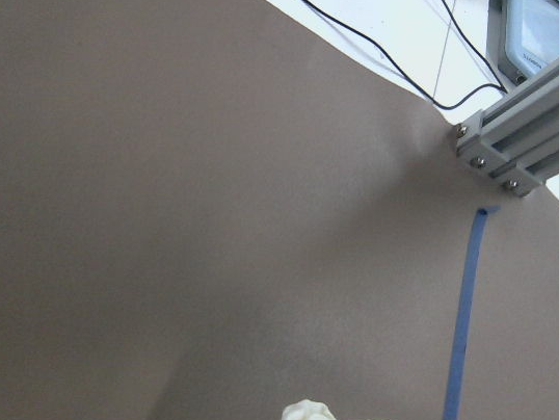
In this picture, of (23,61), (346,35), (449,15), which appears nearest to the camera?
(23,61)

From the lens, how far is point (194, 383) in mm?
219

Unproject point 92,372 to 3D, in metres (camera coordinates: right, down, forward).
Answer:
(-0.079, 0.069, 0.203)

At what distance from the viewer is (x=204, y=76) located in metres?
0.291

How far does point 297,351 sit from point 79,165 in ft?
0.470

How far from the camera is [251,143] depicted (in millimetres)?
287

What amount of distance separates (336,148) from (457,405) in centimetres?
17.0

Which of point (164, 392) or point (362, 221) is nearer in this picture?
point (164, 392)

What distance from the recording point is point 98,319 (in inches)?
8.35

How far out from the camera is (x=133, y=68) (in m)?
0.272

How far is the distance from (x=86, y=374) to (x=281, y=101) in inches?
7.65

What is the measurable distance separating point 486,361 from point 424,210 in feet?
0.333

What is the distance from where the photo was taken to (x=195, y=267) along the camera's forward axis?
24.1cm

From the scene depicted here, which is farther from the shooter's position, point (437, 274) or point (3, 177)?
point (437, 274)

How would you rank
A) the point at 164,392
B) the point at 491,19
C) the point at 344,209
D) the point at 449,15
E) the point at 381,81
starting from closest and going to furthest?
the point at 164,392, the point at 344,209, the point at 381,81, the point at 449,15, the point at 491,19

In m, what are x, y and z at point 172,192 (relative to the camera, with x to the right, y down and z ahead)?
(-0.056, -0.009, 0.252)

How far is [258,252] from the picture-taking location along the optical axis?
0.260 metres

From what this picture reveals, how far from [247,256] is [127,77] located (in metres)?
0.120

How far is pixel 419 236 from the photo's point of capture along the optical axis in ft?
1.035

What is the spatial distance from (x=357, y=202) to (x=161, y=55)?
14.8cm

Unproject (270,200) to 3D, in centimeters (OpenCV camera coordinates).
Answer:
(-0.5, -0.6, 27.7)

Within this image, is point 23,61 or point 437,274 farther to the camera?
point 437,274

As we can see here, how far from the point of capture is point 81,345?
0.205 metres
